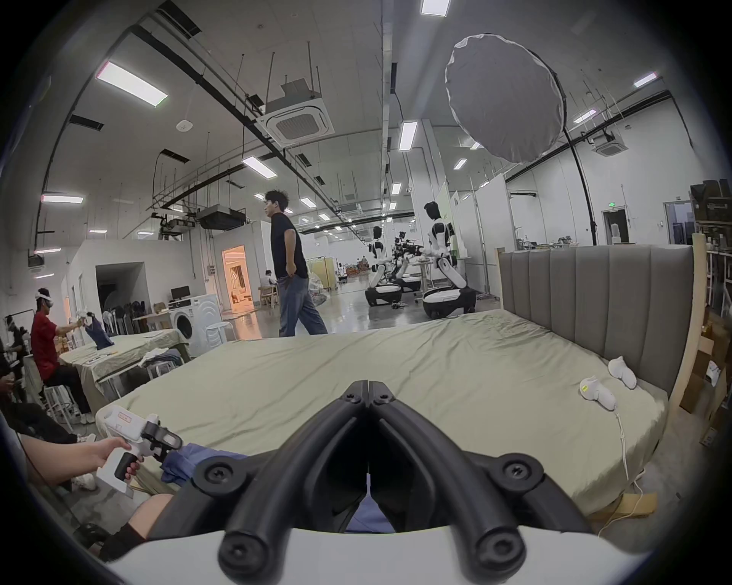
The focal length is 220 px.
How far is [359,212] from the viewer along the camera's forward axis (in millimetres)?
8754

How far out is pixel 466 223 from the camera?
376.5 centimetres

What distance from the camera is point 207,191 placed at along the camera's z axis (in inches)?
247.76

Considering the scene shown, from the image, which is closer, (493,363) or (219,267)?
(493,363)

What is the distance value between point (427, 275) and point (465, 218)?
5.680 feet

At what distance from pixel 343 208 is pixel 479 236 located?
6.973 meters

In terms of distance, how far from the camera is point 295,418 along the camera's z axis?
0.511 metres

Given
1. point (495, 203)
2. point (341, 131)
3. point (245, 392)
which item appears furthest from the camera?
point (341, 131)

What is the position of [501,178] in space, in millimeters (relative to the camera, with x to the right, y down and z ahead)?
(1745, -1479, 2189)

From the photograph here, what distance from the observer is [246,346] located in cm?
124.6

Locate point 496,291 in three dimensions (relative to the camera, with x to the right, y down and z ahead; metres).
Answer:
(2.100, -0.025, 3.083)

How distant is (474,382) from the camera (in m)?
0.547

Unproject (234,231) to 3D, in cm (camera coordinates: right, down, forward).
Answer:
(-504.0, -236.2, 716.6)

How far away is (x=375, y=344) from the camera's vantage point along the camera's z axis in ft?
3.357

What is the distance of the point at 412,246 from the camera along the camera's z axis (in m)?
2.619

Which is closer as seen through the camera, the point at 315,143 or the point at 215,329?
the point at 215,329

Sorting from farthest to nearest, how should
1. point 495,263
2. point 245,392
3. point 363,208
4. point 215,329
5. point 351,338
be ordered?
1. point 363,208
2. point 495,263
3. point 215,329
4. point 351,338
5. point 245,392

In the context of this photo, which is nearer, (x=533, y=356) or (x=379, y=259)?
(x=533, y=356)

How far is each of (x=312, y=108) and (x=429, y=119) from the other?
5172 mm

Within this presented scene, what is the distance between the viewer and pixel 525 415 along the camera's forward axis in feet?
1.167

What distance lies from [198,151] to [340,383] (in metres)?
7.773

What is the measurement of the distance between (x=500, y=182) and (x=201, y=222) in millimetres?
8249

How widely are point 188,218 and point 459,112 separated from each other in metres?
8.676
